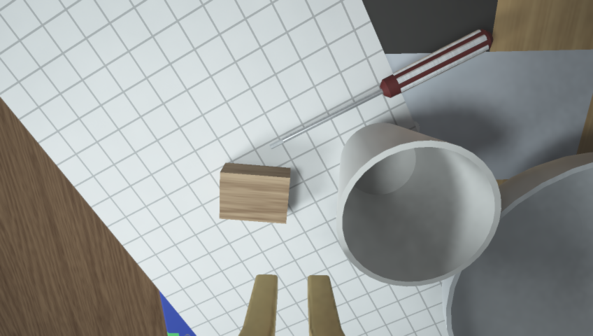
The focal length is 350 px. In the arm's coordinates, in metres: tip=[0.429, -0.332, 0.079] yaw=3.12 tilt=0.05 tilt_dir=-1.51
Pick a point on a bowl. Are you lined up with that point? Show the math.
Bowl: at (532, 259)
Spot straight below the gripper: (294, 185)
Offset right in the picture ≈ 0.188 m
Offset up in the picture ≈ -0.059 m
Picture right, in the arm's axes = (cos(yaw), sin(yaw)) = (cos(3.12), sin(3.12)) = (-1.000, 0.022)
Picture up, in the arm's axes = (-sin(yaw), cos(yaw)) = (-0.022, -1.000)
Move = offset right × picture right + offset up × picture up = 0.188 × (-1.000, 0.022) + (-0.059) × (-0.022, -1.000) = (-0.187, 0.063) m
New position = tip + move = (0.429, -0.332) + (-0.187, 0.063) = (0.242, -0.269) m
Length of the move = √((-0.187)² + 0.063²) = 0.197 m
Lined up (within 0.02 m)? 0.197 ≥ 0.02, so no
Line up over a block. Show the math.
Block: at (254, 192)
Spot straight below the gripper: (294, 185)
Offset right in the picture ≈ -0.027 m
Offset up in the picture ≈ 0.002 m
Picture right, in the arm's axes = (cos(yaw), sin(yaw)) = (cos(3.12), sin(3.12)) = (-1.000, 0.022)
Picture up, in the arm's axes = (-sin(yaw), cos(yaw)) = (-0.022, -1.000)
Move = offset right × picture right + offset up × picture up = -0.027 × (-1.000, 0.022) + 0.002 × (-0.022, -1.000) = (0.027, -0.003) m
New position = tip + move = (0.429, -0.332) + (0.027, -0.003) = (0.456, -0.335) m
Length of the move = √(0.027² + (-0.003)²) = 0.027 m
Lined up before moving (within 0.02 m)? 0.027 ≥ 0.02, so no
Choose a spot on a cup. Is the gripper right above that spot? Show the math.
Cup: at (412, 206)
Spot straight below the gripper: (294, 185)
Offset right in the picture ≈ 0.079 m
Offset up in the picture ≈ -0.002 m
Picture right, in the arm's axes = (cos(yaw), sin(yaw)) = (cos(3.12), sin(3.12)) = (-1.000, 0.022)
Picture up, in the arm's axes = (-sin(yaw), cos(yaw)) = (-0.022, -1.000)
Move = offset right × picture right + offset up × picture up = 0.079 × (-1.000, 0.022) + (-0.002) × (-0.022, -1.000) = (-0.079, 0.004) m
New position = tip + move = (0.429, -0.332) + (-0.079, 0.004) = (0.350, -0.328) m
Length of the move = √((-0.079)² + 0.004²) = 0.079 m
Lined up (within 0.02 m)? 0.079 ≥ 0.02, so no
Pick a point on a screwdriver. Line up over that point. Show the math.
Screwdriver: at (415, 73)
Spot straight below the gripper: (294, 185)
Offset right in the picture ≈ 0.074 m
Offset up in the picture ≈ 0.082 m
Picture right, in the arm's axes = (cos(yaw), sin(yaw)) = (cos(3.12), sin(3.12)) = (-1.000, 0.022)
Picture up, in the arm's axes = (-sin(yaw), cos(yaw)) = (-0.022, -1.000)
Move = offset right × picture right + offset up × picture up = 0.074 × (-1.000, 0.022) + 0.082 × (-0.022, -1.000) = (-0.076, -0.080) m
New position = tip + move = (0.429, -0.332) + (-0.076, -0.080) = (0.353, -0.412) m
Length of the move = √((-0.076)² + (-0.080)²) = 0.110 m
Lined up before moving (within 0.02 m)? 0.110 ≥ 0.02, so no
